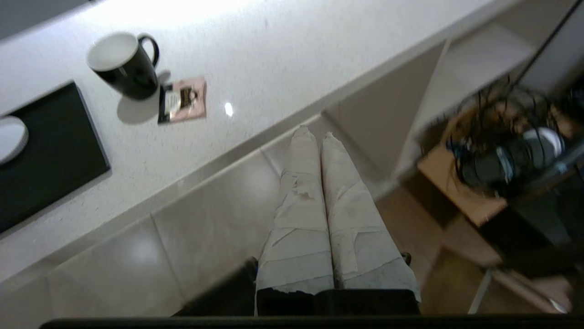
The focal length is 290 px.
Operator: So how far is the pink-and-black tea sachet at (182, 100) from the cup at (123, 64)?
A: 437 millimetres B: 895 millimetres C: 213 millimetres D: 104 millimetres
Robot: D
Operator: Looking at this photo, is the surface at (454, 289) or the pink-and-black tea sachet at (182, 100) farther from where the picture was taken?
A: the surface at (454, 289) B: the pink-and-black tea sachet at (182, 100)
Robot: A
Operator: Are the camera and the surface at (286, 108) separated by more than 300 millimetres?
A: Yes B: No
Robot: A
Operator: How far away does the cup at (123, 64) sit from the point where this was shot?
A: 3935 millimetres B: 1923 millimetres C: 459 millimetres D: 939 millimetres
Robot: C
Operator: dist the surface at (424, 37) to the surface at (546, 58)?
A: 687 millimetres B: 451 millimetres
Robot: A
